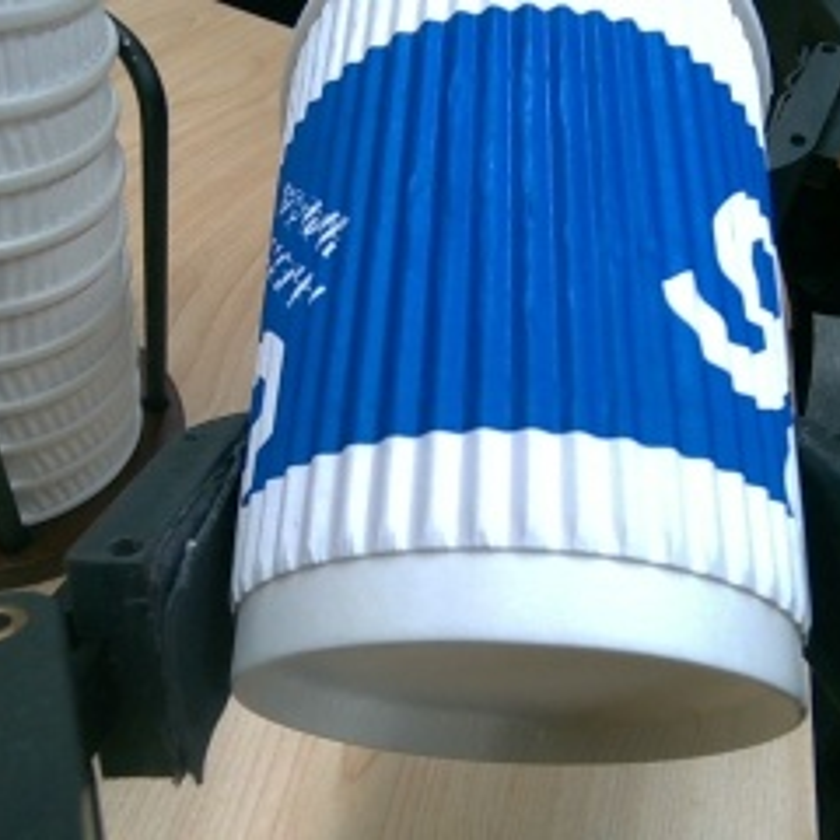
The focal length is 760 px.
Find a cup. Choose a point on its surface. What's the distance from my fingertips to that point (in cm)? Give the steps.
Where the fingertips would meet: at (492, 470), depth: about 11.4 cm
Cup: at (523, 351), depth: about 6.3 cm
Ahead = object depth - fingertip depth = 6.3 - 11.4 = -5.1 cm
Right of the fingertips: about -0.2 cm
Down from the fingertips: about -1.3 cm
Straight-line distance = sqrt(ahead^2 + right^2 + down^2) = sqrt((-5.1)^2 + (-0.2)^2 + (-1.3)^2) = 5.3 cm
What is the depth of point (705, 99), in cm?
7.7
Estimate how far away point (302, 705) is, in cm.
7.8
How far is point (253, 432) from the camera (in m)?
0.07
